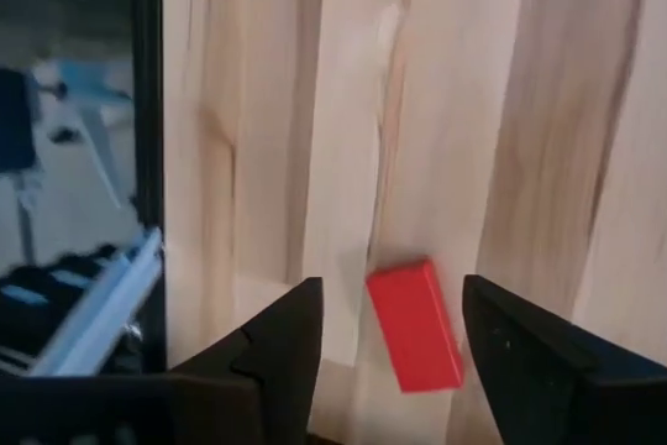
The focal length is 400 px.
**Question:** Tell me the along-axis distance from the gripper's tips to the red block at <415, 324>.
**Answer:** around 70 mm

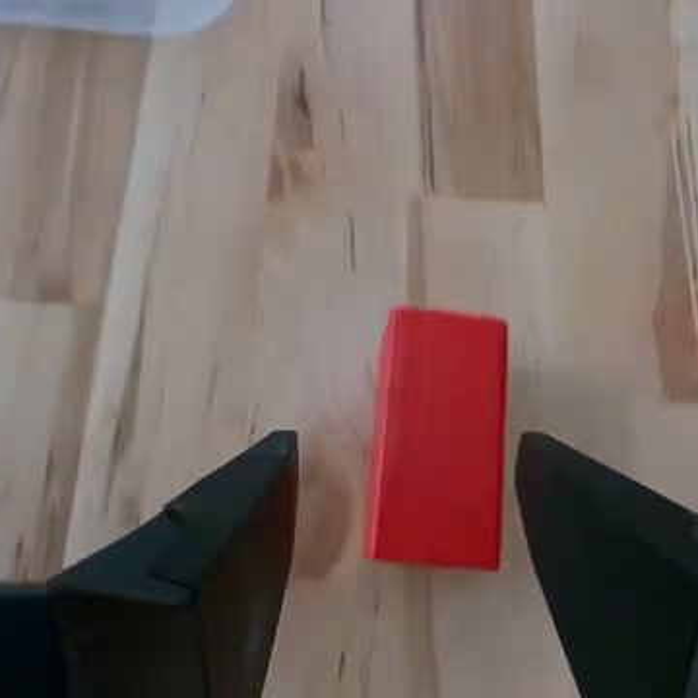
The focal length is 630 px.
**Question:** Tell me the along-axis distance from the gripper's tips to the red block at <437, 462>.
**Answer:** around 28 mm

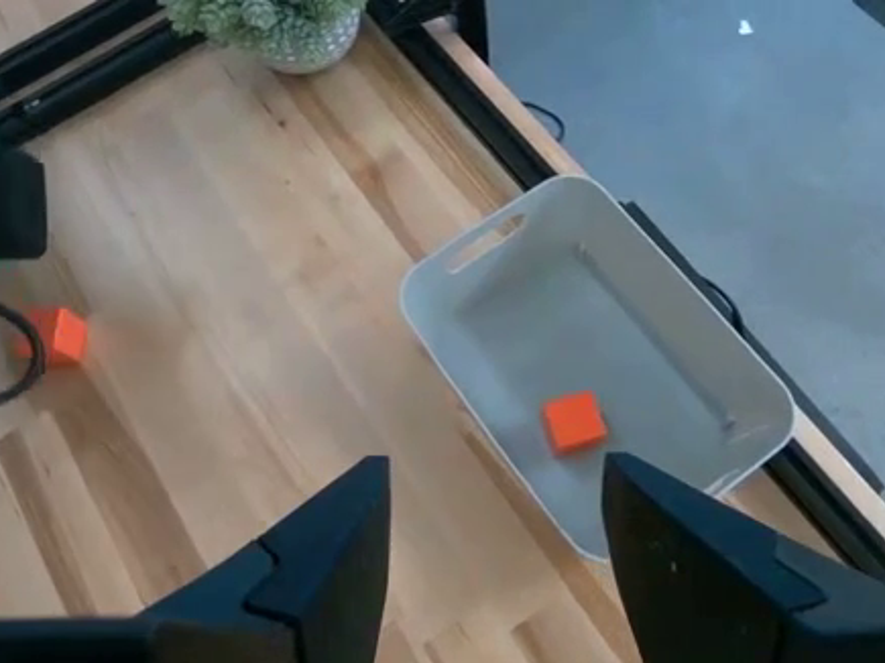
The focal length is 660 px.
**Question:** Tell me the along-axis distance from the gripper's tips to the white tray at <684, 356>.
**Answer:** around 305 mm

